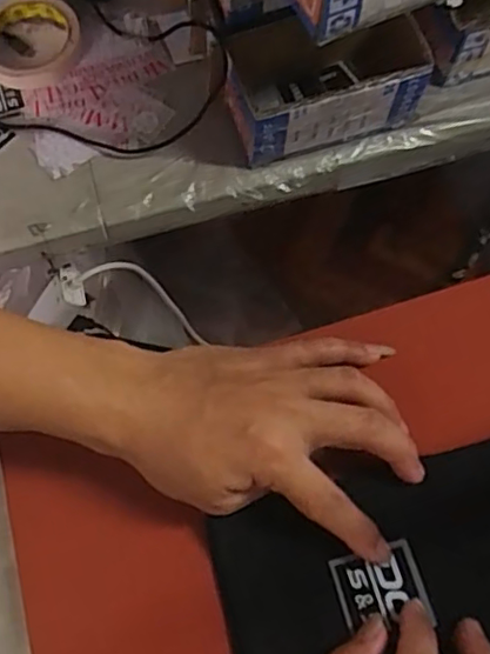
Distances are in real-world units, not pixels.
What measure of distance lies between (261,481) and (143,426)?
63mm

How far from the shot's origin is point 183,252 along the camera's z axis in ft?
4.526

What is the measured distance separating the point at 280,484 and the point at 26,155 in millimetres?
411

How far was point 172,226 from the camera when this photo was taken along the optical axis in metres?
0.599

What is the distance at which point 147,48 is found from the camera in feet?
2.076

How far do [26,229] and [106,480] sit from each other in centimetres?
28.1

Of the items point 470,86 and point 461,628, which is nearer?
point 461,628

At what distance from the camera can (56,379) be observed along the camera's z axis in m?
0.321

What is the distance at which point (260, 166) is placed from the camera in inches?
23.10

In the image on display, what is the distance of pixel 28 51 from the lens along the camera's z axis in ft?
2.088

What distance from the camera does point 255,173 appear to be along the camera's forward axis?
23.16 inches

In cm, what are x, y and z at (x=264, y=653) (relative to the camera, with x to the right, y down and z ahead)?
(0.9, 16.3, 34.7)

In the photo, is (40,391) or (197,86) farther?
(197,86)

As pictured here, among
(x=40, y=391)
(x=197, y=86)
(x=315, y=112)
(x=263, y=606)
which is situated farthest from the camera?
(x=197, y=86)

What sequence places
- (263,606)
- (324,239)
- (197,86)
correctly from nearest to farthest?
(263,606)
(197,86)
(324,239)

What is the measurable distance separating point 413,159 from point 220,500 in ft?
1.342

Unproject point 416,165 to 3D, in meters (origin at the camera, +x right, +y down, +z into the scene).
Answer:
(0.160, -0.152, 0.627)

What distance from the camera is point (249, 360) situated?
0.368 m

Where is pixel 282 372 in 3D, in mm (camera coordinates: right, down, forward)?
(20, 24, 360)

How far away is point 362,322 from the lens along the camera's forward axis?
0.406m

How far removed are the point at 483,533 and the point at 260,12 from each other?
0.415m

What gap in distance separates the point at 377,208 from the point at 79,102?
2.775ft

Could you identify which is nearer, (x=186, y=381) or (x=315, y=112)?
(x=186, y=381)
